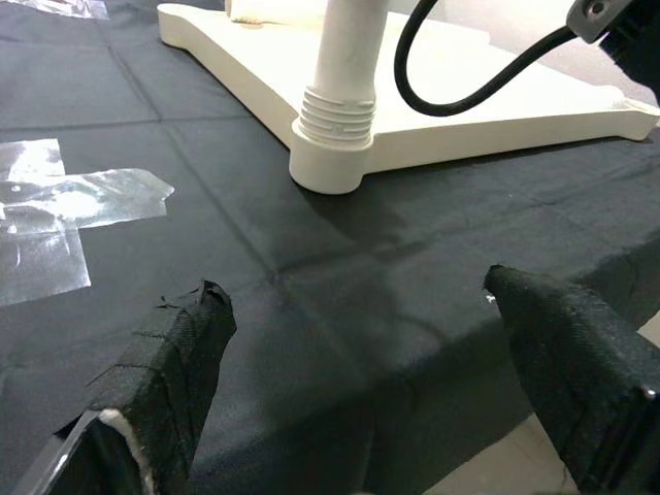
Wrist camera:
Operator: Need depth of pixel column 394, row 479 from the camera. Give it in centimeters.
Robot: Roughly 19.8 cm from the viewpoint.
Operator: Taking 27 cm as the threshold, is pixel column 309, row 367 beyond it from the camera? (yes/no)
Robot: no
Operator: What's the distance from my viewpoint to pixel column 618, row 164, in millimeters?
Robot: 429 mm or so.
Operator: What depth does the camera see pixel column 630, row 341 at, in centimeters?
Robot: It's about 6.8 cm away.
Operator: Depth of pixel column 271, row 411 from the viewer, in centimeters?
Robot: The camera is 15.3 cm from pixel column 271, row 411.
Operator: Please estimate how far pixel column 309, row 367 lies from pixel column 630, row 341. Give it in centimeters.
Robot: Just about 12.1 cm.
